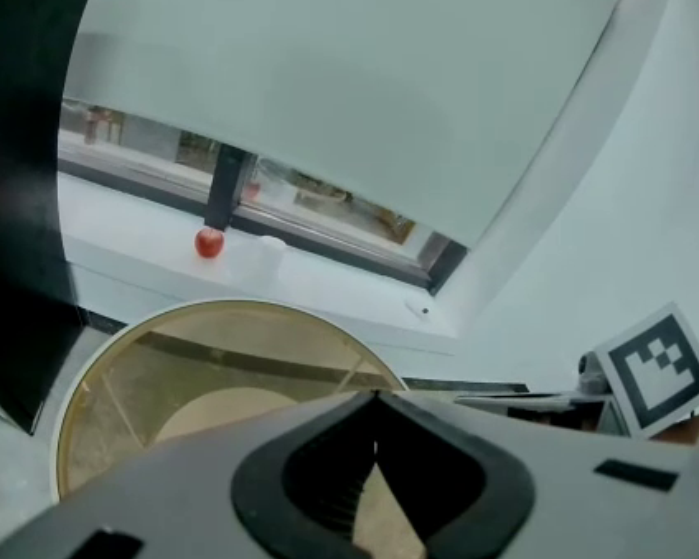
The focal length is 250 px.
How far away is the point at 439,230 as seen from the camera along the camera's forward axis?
2.688 feet

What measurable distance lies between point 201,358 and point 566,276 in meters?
1.210

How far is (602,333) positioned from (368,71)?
6.042ft

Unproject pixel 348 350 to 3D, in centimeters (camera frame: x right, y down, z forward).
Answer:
(-0.3, 16.9, 58.1)

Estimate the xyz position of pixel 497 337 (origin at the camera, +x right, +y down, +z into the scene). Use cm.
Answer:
(61.8, 25.0, 93.2)

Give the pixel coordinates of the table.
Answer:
[127, 361]

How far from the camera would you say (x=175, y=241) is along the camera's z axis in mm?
644

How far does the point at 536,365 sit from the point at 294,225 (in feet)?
4.915

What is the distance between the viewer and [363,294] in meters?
0.857

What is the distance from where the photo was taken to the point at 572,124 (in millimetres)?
566

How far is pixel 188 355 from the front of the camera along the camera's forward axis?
0.472 metres

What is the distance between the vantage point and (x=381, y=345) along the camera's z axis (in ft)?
2.792

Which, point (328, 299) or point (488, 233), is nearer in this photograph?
point (328, 299)

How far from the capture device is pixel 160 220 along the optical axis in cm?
67.5

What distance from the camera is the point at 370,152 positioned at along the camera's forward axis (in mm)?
646

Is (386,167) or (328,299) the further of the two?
(328,299)

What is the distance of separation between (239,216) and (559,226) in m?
1.061

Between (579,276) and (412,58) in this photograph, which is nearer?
(412,58)
